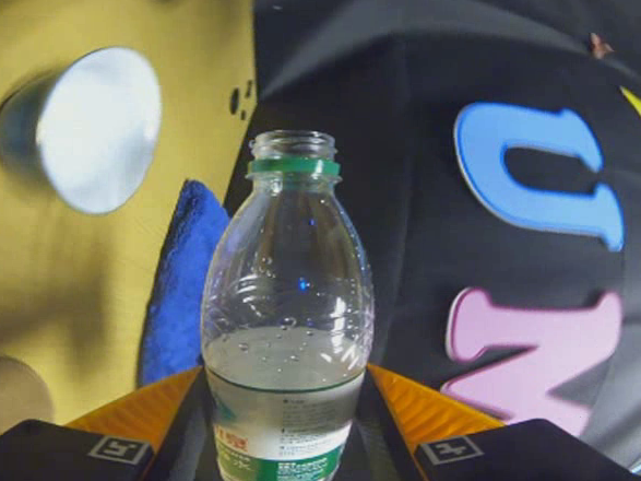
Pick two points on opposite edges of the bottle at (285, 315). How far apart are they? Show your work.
True size ≈ 5.8 cm
Endpoints: (201, 315), (372, 315)
Size in the image = 372 - 201 = 171 px
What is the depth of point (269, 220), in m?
0.11
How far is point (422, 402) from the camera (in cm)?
10.9
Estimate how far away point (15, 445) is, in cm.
6.4
